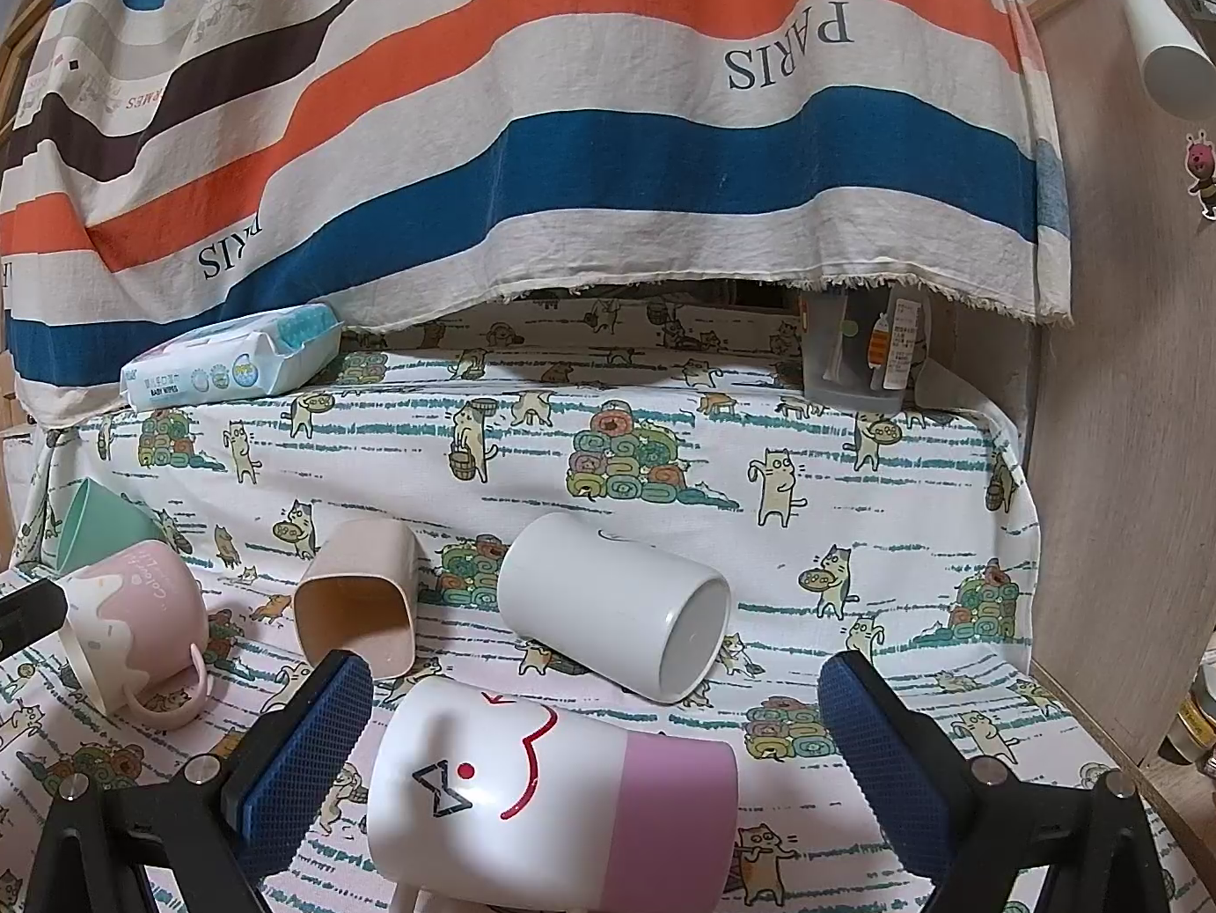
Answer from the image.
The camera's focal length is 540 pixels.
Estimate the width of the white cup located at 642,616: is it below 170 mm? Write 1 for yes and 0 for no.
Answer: 1
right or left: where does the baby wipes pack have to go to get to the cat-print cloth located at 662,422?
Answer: Right.
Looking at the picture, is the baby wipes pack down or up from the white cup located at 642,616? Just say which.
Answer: Up.
